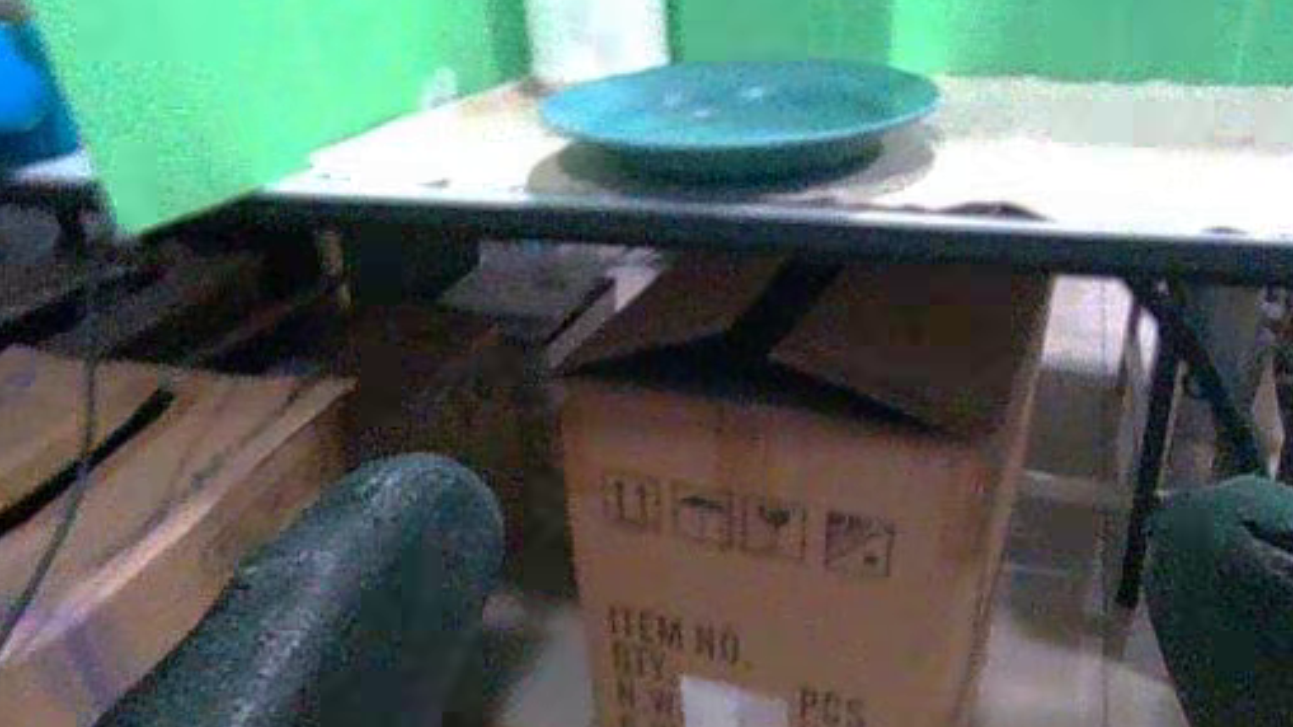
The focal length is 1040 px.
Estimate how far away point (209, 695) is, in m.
0.063
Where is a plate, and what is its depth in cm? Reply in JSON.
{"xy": [740, 108], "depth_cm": 68.0}
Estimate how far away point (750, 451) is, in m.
0.741
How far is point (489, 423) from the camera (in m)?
1.204
